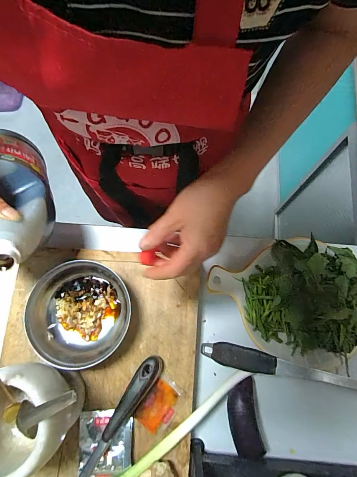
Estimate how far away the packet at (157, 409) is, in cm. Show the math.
Endpoints: (175, 384), (144, 428)
Physical size: about 7.3 cm
Size in pixels = sqrt((175 - 144)^2 + (428 - 384)^2) = 54 px
Focal length: about 270 px
Distance from the camera = focal length * physical size / size in pixels = 270 * 7.3 / 54 = 36.5 cm
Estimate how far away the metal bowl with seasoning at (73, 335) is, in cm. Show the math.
Endpoints: (77, 260), (77, 370)
Physical size: about 15.5 cm
Size in pixels = 370 - 260 = 110 px
Distance from the camera = focal length * physical size / size in pixels = 270 * 15.5 / 110 = 38.0 cm
